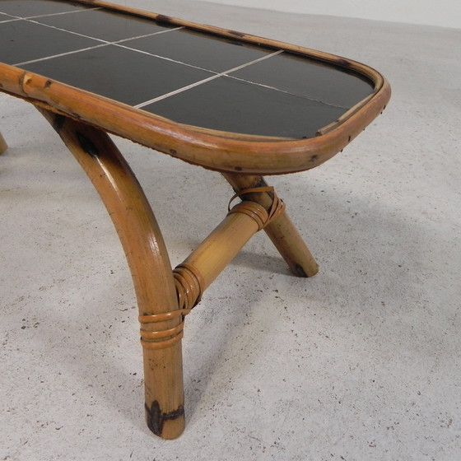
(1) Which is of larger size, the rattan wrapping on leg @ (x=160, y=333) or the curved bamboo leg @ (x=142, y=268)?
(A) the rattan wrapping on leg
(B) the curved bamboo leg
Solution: (B) the curved bamboo leg
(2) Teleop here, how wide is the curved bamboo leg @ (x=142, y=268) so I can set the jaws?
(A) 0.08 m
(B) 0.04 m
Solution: (B) 0.04 m
